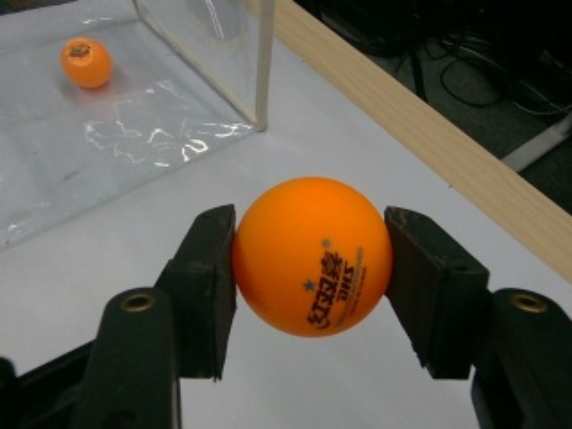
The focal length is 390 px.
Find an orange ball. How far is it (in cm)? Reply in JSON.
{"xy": [84, 58], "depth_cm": 32.3}
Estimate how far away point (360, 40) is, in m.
1.579
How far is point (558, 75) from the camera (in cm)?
158.9
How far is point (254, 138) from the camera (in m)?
0.339
